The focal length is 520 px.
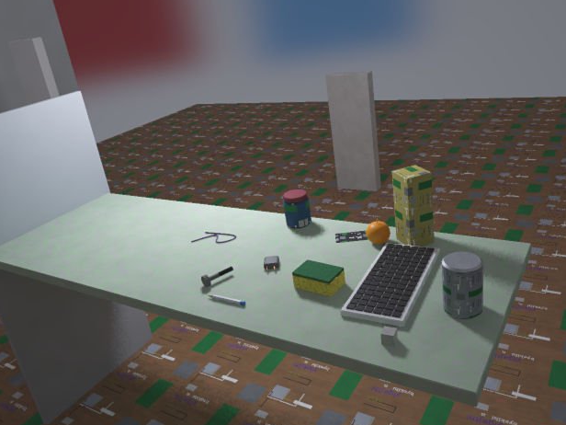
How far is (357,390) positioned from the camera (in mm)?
1836

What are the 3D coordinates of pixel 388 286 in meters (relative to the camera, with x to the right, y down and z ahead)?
(0.224, 0.157, 1.109)

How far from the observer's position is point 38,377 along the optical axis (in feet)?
6.051

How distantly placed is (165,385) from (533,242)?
1.855 meters

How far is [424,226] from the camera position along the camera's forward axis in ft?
4.141

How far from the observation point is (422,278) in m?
1.125

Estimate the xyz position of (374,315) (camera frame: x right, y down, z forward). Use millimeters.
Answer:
(180, 202, 1030)

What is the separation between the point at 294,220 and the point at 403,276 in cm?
41.4

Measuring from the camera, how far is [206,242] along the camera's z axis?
4.853 feet

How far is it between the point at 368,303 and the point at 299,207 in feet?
1.468

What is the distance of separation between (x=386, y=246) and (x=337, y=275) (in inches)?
7.64

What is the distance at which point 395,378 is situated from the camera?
35.66 inches

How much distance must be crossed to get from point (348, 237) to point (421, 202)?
22.7cm

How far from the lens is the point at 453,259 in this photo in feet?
3.255

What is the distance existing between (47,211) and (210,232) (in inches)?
26.64

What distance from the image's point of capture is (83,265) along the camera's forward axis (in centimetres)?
145.8

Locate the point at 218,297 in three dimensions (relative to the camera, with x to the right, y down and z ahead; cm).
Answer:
(-14.7, 19.4, 118.3)

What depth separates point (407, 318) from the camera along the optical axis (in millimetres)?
1023
